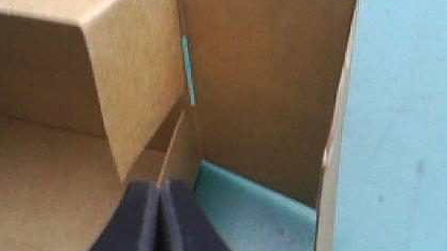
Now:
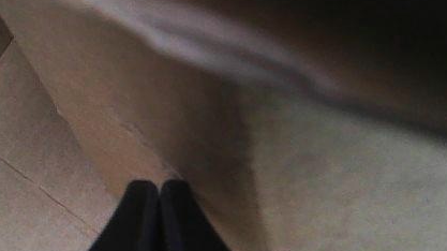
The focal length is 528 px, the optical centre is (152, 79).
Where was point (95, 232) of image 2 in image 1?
out of view
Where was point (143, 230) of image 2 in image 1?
on the gripper
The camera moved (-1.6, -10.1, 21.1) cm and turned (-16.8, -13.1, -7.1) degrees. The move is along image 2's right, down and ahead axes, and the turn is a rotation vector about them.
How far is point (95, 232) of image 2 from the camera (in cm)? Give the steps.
Match in image 1: out of view, so can't triangulate
Depth ~ 27.0 cm
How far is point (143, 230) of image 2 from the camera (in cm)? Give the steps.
Match in image 1: it moves with the camera, so can't triangulate
Depth ~ 9.4 cm
